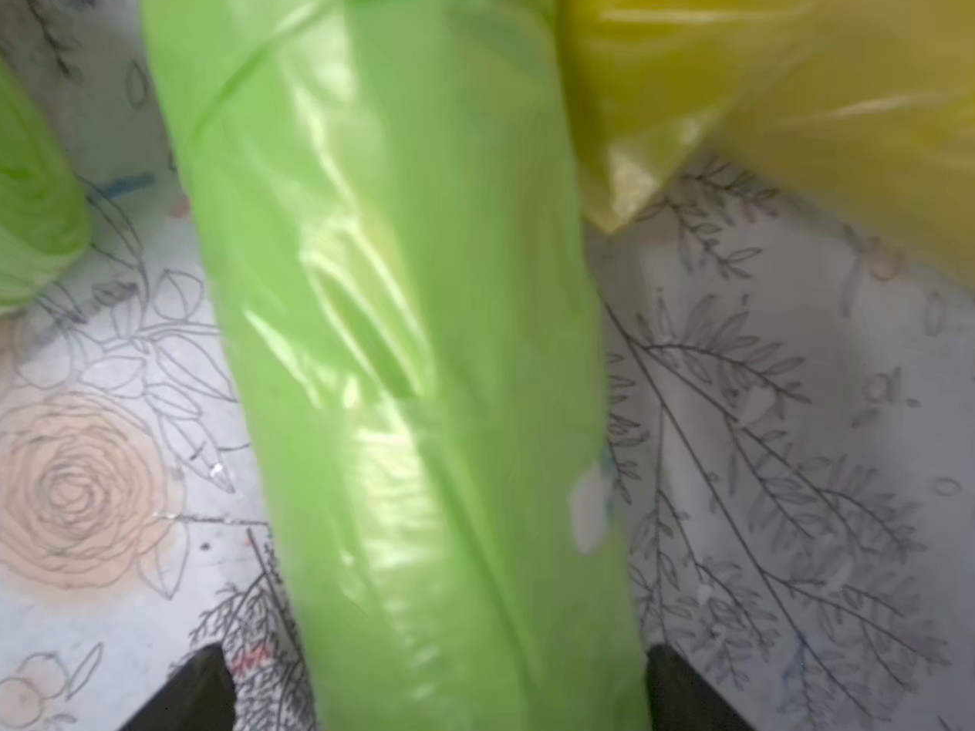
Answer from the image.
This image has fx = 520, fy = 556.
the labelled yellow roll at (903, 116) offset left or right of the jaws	right 6.2 centimeters
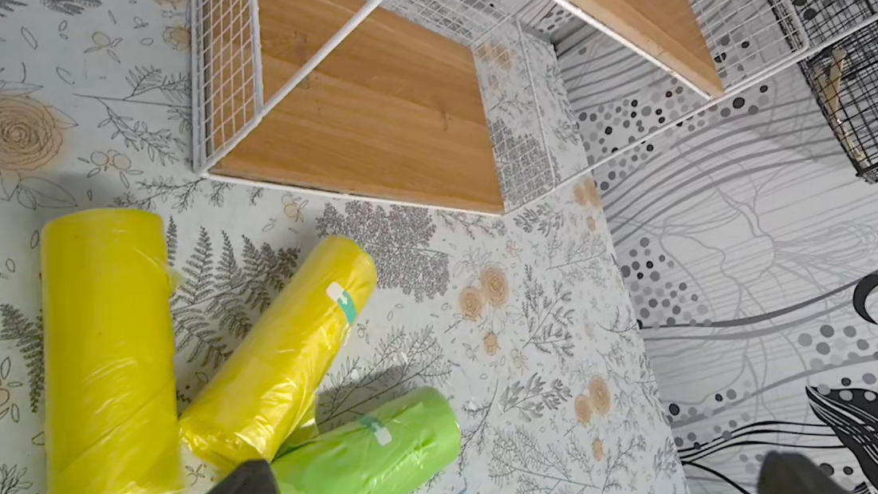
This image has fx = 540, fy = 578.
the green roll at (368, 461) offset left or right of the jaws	left 8.5 centimeters
